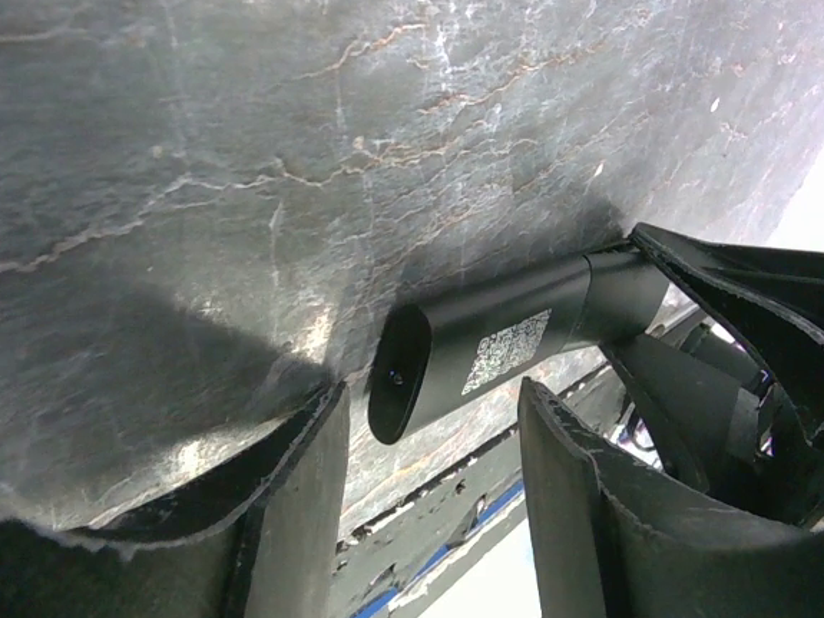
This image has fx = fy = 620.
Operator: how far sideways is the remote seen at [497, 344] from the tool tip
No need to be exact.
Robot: Around 2 centimeters right.
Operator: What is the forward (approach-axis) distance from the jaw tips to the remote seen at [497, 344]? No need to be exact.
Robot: I'd say 2 centimeters.
